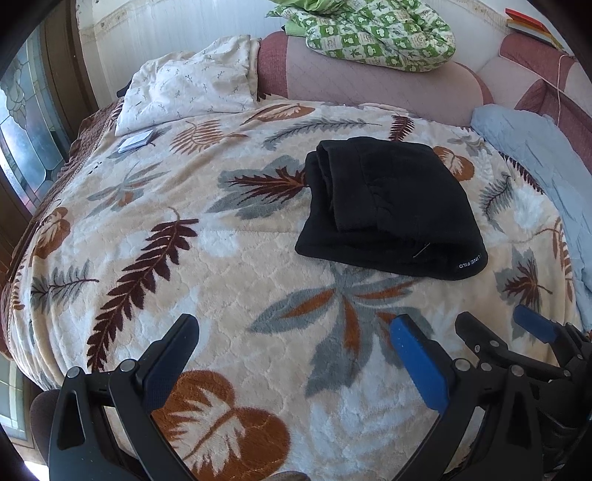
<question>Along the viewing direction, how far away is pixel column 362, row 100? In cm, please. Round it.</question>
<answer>I'd estimate 51 cm.</answer>
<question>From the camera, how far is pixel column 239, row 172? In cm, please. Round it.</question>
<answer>That's 30 cm.</answer>
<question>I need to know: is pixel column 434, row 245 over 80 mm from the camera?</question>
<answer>yep</answer>
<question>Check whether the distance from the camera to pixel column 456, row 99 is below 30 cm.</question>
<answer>nope</answer>
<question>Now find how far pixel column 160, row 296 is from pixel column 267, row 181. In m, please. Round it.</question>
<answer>Close to 0.19 m.</answer>
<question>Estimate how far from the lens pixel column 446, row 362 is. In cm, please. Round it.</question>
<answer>7 cm, roughly.</answer>
